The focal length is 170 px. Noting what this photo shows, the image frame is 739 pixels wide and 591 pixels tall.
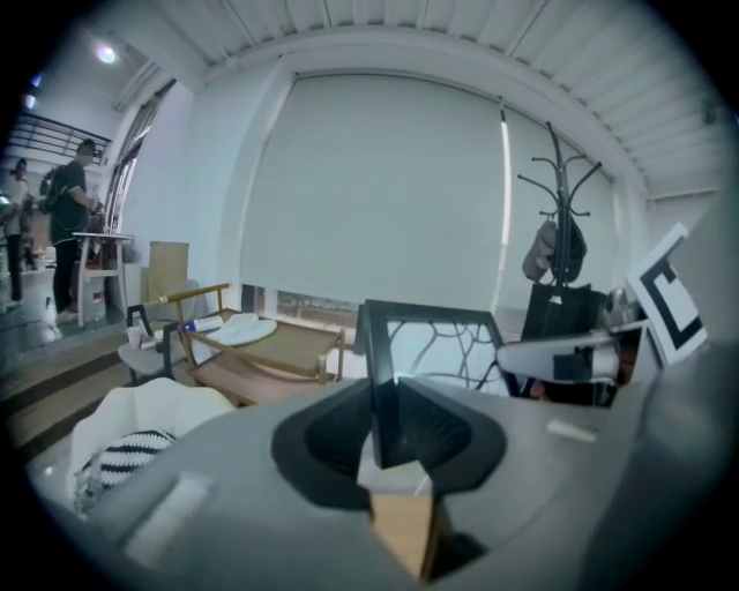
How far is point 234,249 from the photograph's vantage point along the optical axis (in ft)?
2.979

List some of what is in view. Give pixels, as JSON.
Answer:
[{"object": "coat rack", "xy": [560, 249]}]

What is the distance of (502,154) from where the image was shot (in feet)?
2.762

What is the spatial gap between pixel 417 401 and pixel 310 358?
47.7cm

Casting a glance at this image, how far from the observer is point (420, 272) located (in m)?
0.960

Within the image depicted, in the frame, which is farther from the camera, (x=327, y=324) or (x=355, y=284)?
(x=327, y=324)

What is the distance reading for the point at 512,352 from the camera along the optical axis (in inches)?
5.54

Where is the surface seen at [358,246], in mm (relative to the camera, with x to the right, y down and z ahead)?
(-100, -241, 946)

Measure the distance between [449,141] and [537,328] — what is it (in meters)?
1.184

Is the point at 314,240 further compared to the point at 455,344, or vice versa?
the point at 314,240

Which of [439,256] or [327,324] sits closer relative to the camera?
[439,256]

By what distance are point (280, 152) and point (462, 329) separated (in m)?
1.370

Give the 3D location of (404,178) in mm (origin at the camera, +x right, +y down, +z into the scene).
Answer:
(160, -637, 890)

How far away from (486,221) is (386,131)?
82.6cm

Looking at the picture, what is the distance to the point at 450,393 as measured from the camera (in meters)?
0.069

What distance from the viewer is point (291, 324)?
0.702m

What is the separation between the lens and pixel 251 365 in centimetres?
67.5

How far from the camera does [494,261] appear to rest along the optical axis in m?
0.943
